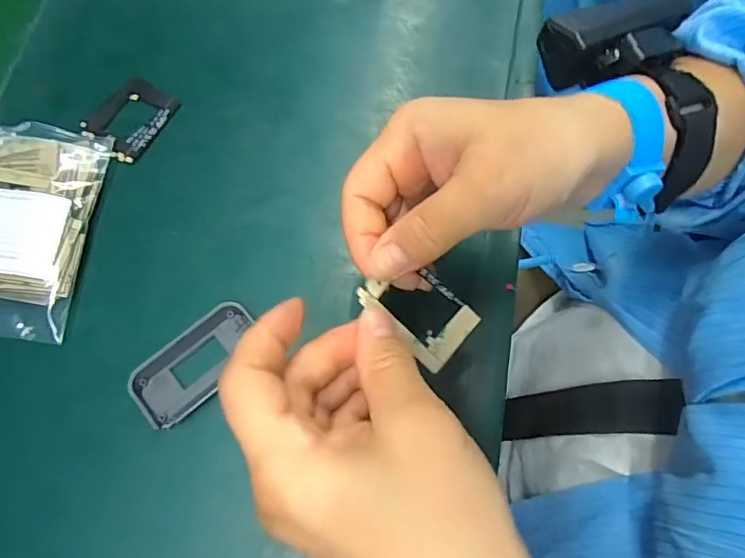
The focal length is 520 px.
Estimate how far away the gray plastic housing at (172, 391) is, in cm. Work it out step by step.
Edges: (139, 408), (253, 319)
Physical size ≈ 8.2 cm
Size in the image = √((253 - 139)² + (408 - 319)²) = 145 px
Distance = focal length × physical size / size in the image = 520 × 8.2 / 145 = 29.4 cm
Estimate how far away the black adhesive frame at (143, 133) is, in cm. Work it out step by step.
Edges: (165, 93), (114, 158)
Physical size ≈ 5.6 cm
Size in the image = √((165 - 114)² + (158 - 93)²) = 83 px
Distance = focal length × physical size / size in the image = 520 × 5.6 / 83 = 35.1 cm
